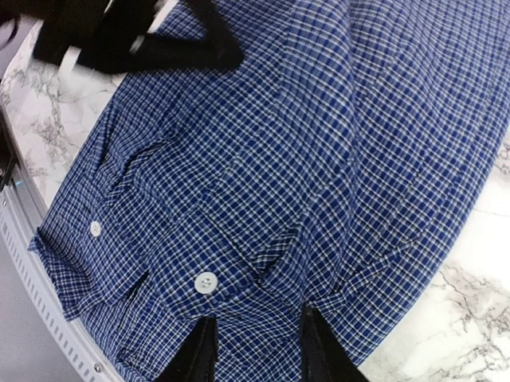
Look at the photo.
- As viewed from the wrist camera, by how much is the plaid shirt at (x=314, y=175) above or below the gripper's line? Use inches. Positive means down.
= -1.1
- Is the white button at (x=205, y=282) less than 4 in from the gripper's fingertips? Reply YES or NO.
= YES
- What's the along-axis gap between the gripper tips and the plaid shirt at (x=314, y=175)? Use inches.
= 3.1
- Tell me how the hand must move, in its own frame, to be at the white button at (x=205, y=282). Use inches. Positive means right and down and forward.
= (-0.9, 0.8, 1.7)
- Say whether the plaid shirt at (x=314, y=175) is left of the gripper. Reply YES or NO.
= NO
